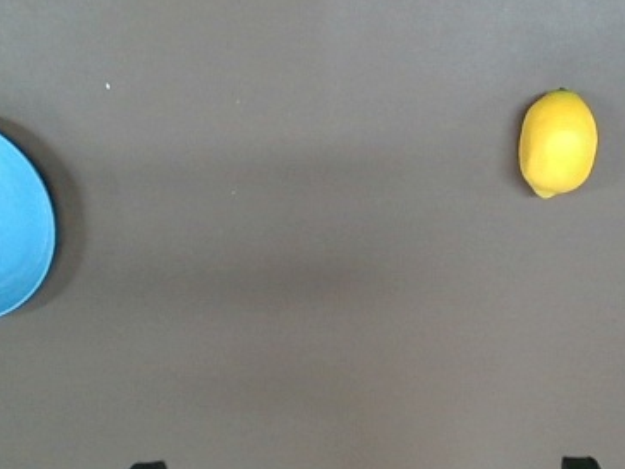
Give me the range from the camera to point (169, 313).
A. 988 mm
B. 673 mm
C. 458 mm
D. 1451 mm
B
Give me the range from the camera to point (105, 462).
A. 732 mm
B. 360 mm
A
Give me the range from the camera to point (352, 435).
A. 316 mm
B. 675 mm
B
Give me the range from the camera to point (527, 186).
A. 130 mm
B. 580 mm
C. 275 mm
B
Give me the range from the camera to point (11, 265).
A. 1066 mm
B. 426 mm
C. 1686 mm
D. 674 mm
D
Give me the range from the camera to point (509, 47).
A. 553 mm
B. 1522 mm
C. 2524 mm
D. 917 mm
A
